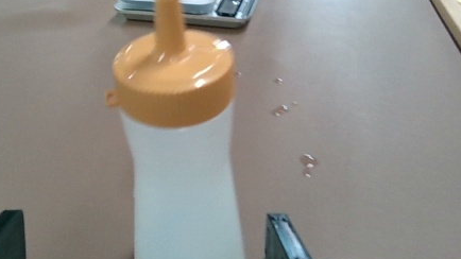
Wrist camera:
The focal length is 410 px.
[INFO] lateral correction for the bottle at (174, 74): right
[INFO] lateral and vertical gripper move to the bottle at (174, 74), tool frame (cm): 1.0 to the right, 5.8 up
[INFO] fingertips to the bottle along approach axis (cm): 0.8
